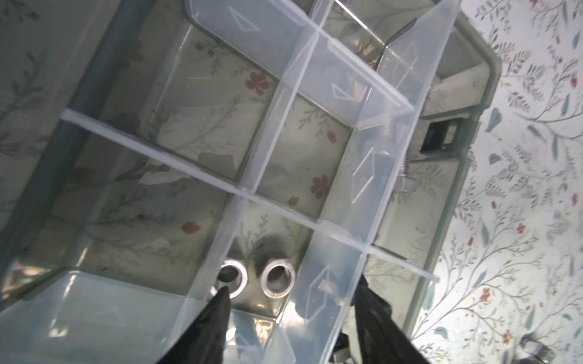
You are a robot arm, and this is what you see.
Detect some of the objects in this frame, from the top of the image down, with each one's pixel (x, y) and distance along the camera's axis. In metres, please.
metal bolt: [404, 183]; 0.150 m
metal nut: [233, 274]; 0.132 m
metal nut: [277, 278]; 0.148 m
clear plastic organizer box: [95, 318]; 0.114 m

